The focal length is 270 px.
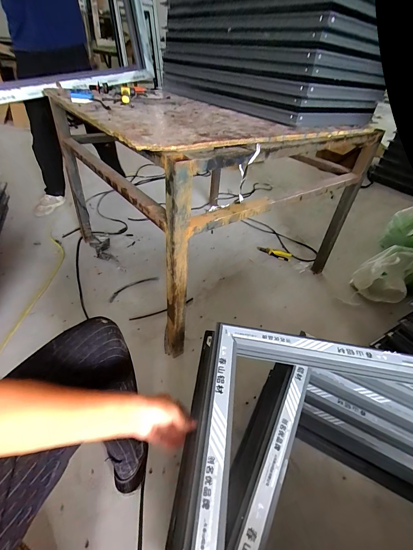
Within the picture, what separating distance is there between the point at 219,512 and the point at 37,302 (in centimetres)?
115.8

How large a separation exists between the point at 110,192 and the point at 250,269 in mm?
1142

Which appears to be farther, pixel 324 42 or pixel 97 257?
pixel 97 257

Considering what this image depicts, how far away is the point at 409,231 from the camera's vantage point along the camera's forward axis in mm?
1521

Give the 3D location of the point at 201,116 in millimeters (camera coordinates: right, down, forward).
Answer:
(-18, -534, 917)

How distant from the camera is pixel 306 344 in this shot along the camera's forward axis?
1.847 feet

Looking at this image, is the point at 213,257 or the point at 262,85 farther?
the point at 213,257

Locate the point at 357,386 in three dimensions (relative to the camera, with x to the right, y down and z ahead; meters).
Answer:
(0.363, 0.267, 0.654)

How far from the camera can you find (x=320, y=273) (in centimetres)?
152.8

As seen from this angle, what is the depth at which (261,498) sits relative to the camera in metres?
0.425

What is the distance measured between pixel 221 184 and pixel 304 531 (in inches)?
74.86

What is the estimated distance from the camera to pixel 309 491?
74.0cm

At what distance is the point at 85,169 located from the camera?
1.745 metres

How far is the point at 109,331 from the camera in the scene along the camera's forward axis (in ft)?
1.703

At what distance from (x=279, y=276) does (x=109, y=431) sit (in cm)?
123.1

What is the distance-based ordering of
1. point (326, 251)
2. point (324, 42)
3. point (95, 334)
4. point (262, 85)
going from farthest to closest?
point (326, 251)
point (262, 85)
point (324, 42)
point (95, 334)

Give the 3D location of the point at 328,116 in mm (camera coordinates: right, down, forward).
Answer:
(432, -560, 962)

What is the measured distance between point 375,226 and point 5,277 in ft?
7.921

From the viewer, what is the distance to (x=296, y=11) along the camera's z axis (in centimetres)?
84.0

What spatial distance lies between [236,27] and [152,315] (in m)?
1.122

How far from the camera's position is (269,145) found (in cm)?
75.3

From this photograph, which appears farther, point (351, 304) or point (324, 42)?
point (351, 304)

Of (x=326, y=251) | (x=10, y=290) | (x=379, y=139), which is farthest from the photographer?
(x=326, y=251)
